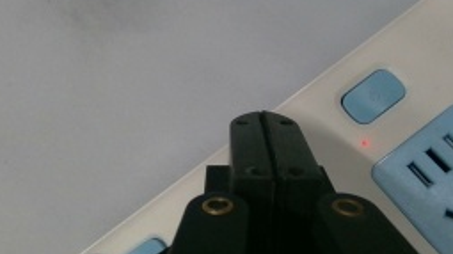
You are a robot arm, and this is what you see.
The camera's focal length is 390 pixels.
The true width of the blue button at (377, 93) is 0.01 meters.
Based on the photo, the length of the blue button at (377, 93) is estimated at 0.02 meters.
